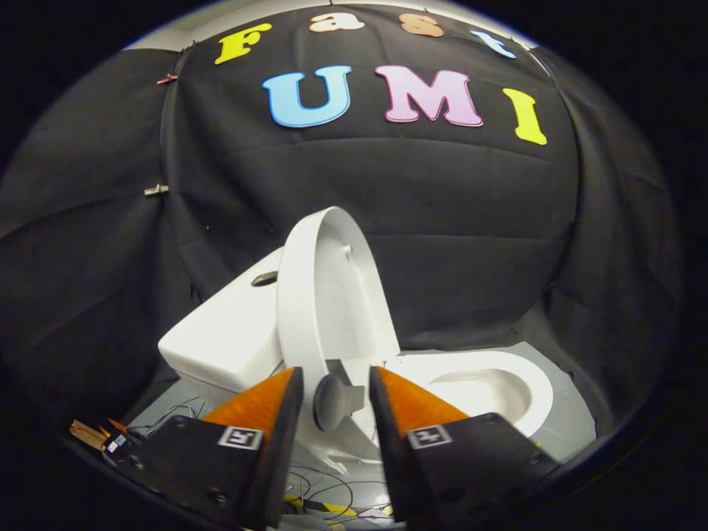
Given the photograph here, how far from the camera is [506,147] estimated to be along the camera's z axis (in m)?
0.622

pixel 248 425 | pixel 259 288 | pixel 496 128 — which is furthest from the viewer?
pixel 496 128

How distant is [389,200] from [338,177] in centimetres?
17.6

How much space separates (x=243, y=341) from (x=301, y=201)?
2.058 ft

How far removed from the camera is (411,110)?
0.604 meters

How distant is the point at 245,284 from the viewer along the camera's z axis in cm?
26.7

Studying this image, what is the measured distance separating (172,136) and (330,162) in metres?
0.661

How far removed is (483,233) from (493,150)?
0.341 metres

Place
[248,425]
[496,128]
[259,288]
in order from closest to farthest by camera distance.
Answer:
[248,425] → [259,288] → [496,128]

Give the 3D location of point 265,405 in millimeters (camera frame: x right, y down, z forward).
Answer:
(-42, 77, 92)

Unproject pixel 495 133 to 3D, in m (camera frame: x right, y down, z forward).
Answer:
(0.504, -0.530, 0.609)

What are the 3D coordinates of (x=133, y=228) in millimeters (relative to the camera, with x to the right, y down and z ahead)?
(-741, -156, 555)

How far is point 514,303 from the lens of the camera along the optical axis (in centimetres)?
86.8

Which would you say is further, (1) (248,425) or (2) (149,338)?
(2) (149,338)

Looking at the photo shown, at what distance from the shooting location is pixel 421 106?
23.53 inches

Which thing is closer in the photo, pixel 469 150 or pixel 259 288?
pixel 259 288

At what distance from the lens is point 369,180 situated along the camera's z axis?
0.687 m

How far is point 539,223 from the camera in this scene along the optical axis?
71.9 centimetres

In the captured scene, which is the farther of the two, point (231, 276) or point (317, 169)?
point (231, 276)

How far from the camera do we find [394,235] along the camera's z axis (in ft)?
2.467

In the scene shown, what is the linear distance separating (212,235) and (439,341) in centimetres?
100.3

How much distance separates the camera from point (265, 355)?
0.161 metres

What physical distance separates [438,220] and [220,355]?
28.81 inches
